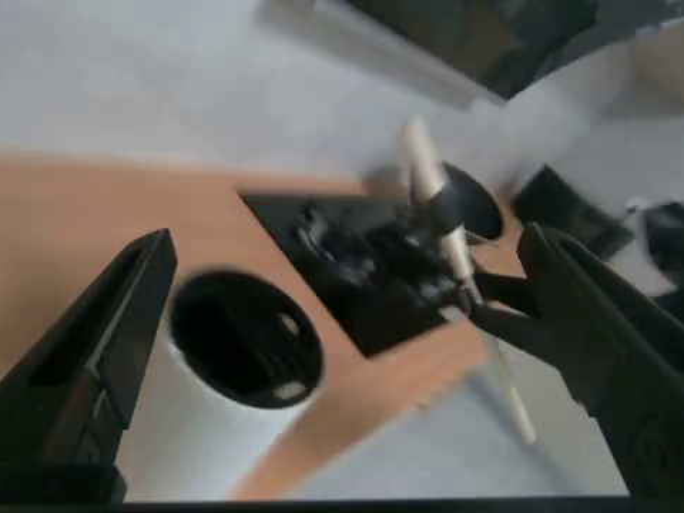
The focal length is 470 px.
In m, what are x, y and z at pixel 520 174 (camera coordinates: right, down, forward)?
(0.803, -0.370, 2.137)

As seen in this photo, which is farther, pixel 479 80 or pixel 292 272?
pixel 479 80

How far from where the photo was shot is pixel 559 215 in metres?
1.95

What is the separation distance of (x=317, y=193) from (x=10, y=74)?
25.43 inches

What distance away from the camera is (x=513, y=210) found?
2057 mm

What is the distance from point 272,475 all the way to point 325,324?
0.28 meters

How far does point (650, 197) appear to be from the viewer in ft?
6.91

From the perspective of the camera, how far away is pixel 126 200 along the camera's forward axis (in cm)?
70.6

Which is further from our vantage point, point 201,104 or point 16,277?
point 201,104

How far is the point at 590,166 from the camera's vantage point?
2.23 metres

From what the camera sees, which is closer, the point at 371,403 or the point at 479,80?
the point at 371,403

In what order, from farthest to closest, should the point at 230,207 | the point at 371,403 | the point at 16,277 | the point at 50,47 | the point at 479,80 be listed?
1. the point at 479,80
2. the point at 230,207
3. the point at 371,403
4. the point at 50,47
5. the point at 16,277

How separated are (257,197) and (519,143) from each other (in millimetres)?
1267

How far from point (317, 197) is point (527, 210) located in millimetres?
1275

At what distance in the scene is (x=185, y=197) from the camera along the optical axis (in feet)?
2.71

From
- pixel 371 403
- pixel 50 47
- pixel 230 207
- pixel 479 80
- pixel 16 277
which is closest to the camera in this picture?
pixel 16 277

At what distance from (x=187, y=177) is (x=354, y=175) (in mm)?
505

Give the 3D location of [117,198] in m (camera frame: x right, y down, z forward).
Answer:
(-0.348, -0.090, 0.696)

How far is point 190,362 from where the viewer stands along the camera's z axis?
0.29 m

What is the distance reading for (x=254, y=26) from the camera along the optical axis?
74.3 cm

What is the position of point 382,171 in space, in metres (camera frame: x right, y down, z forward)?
(0.114, -0.243, 1.343)

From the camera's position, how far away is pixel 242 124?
2.977ft

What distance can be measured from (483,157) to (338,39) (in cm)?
104.7
